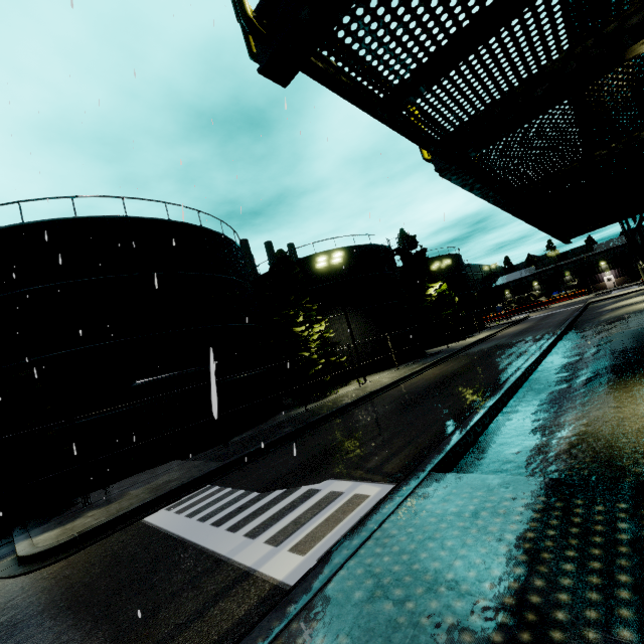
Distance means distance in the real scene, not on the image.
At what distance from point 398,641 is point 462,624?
0.59m

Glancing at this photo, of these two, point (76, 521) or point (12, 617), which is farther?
point (76, 521)

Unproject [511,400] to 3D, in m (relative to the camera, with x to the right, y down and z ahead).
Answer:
(6.23, 2.59, 10.58)

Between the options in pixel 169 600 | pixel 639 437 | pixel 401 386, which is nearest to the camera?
pixel 169 600

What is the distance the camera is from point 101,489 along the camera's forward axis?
41.8ft

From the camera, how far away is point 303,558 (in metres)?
4.95

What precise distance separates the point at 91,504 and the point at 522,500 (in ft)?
42.2

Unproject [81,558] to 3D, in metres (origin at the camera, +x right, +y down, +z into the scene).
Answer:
(-5.48, 5.38, 7.32)

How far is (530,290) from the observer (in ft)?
245

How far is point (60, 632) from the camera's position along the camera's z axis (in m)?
4.85

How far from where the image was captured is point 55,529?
30.0 ft

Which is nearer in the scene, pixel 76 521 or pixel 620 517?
pixel 620 517

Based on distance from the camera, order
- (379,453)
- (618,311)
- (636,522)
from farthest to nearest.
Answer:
(618,311)
(379,453)
(636,522)

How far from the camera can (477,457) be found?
283 inches

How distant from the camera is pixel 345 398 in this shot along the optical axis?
20.0 meters

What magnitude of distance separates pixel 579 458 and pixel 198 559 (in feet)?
23.1

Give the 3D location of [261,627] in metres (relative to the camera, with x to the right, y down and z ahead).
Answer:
(-0.65, 3.28, 3.46)

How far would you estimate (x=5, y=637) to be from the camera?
5129 mm

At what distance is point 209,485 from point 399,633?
28.2 ft

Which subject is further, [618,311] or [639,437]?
[618,311]

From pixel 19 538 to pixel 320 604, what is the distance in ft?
35.1

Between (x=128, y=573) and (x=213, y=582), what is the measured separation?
2324mm

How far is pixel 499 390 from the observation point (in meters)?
10.3
